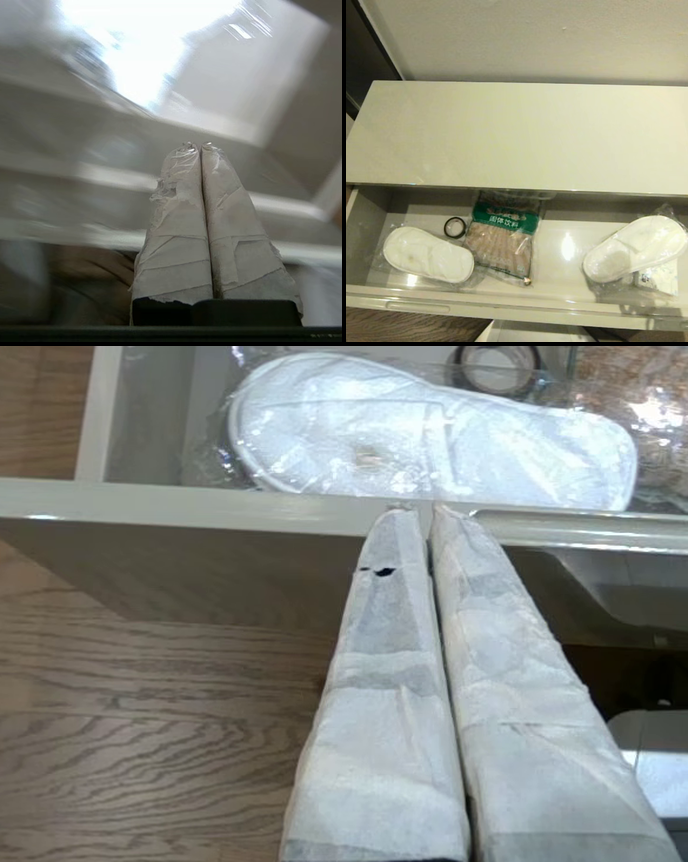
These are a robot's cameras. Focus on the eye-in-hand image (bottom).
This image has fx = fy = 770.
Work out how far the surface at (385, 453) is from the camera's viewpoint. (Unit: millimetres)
about 508 mm
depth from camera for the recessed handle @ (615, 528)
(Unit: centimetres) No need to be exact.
about 33 cm
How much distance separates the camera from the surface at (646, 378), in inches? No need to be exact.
about 20 in
